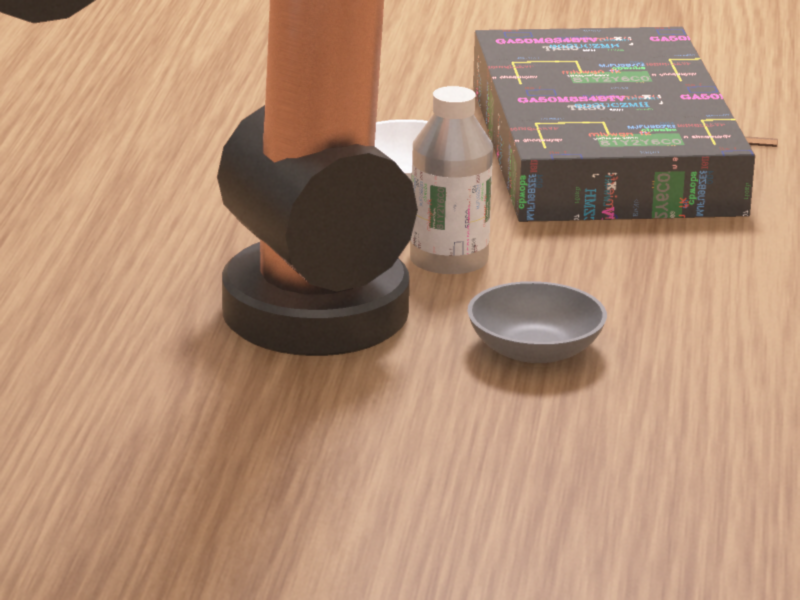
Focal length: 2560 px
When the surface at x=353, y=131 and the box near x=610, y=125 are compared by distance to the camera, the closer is the surface at x=353, y=131.
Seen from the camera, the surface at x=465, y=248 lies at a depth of 1.8 m.
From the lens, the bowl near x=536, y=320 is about 1.8 m away.
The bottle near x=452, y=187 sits 1.8 m from the camera.
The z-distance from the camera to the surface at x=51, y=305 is 1.8 m.
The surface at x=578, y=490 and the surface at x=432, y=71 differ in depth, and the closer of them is the surface at x=578, y=490.
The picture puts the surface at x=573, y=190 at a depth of 1.9 m.
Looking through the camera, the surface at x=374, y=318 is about 1.7 m away.
